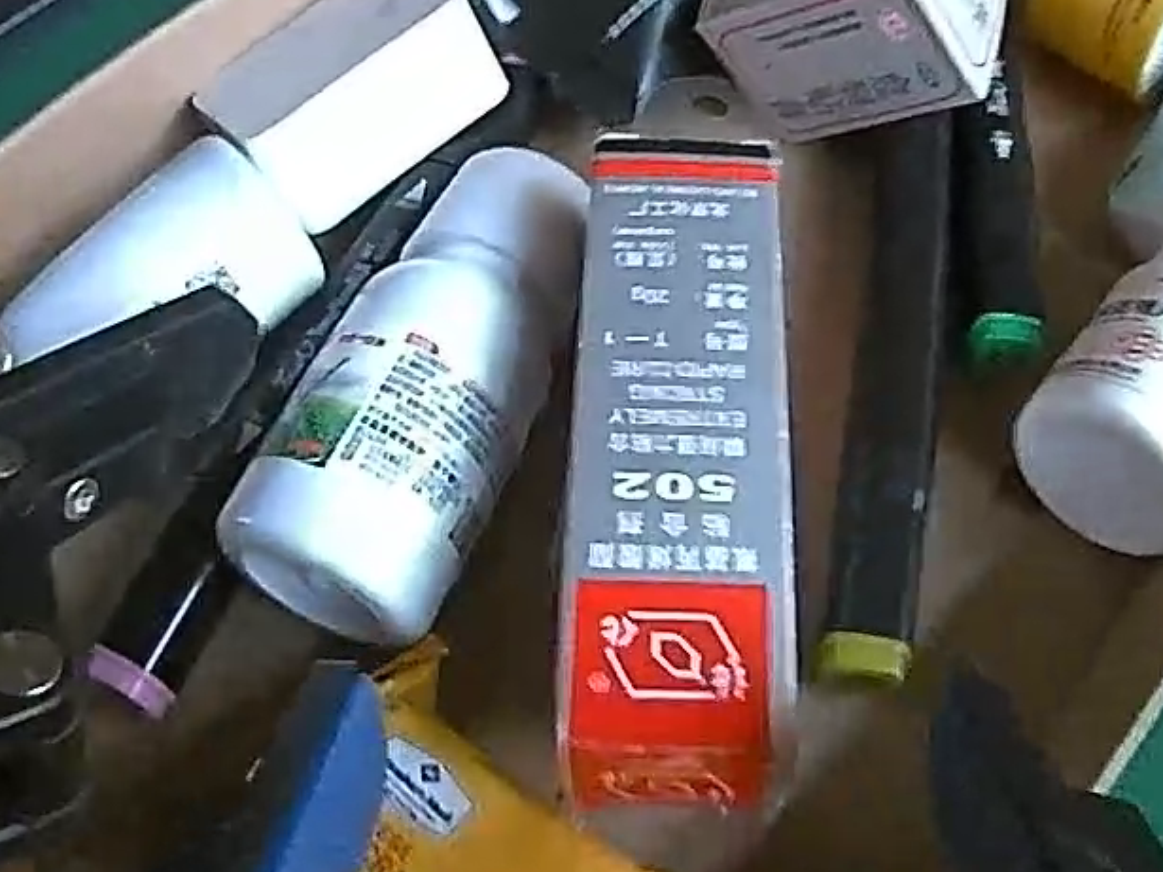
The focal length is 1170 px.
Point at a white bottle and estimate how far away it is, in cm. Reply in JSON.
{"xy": [369, 492], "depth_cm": 14.8}
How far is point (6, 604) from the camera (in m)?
0.086
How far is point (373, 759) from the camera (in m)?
0.108
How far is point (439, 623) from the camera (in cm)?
16.5
